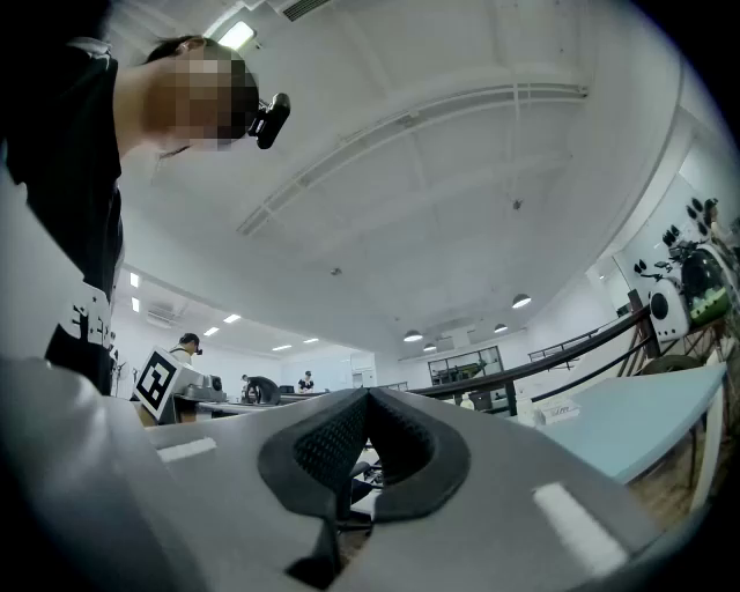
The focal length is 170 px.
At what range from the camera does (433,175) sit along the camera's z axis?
7.354 feet

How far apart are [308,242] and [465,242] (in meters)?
3.275

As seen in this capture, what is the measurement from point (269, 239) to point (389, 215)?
212.3 centimetres

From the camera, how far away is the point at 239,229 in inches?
91.26

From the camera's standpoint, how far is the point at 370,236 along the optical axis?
3.177m

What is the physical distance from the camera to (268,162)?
1635 mm

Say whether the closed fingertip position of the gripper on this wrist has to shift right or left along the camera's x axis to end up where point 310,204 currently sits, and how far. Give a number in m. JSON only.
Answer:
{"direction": "left", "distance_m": 0.922}

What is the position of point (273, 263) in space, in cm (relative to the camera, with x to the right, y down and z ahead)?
(-175.0, -64.9, 288.0)

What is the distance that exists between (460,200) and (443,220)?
482mm

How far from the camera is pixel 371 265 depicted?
3.848m

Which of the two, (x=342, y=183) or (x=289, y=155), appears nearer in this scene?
(x=289, y=155)

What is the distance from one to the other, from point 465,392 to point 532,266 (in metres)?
5.248

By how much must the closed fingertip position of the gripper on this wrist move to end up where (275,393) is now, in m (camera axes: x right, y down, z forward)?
(-0.488, 0.442, 0.675)

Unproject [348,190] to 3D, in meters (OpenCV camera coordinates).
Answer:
(-0.327, -1.626, 2.350)

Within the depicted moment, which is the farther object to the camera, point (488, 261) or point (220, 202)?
point (488, 261)

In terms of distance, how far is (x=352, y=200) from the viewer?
2.507 meters

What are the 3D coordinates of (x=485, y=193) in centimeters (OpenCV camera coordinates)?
(201.4, -185.5, 247.3)

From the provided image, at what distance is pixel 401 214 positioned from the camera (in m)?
2.804

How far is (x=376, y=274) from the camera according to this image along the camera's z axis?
161.71 inches

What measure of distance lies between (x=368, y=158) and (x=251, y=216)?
189.1cm

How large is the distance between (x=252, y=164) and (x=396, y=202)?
2.154m

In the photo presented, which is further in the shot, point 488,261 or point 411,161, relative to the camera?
point 488,261

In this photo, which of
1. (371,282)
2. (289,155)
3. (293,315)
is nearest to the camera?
(289,155)

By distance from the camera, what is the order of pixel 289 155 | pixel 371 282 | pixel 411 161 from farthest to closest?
pixel 371 282
pixel 411 161
pixel 289 155

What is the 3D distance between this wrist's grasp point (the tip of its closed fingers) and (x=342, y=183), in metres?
2.775

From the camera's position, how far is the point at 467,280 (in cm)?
457.8

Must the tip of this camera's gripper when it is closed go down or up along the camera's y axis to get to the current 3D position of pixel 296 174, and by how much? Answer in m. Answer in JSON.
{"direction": "up", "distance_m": 1.634}
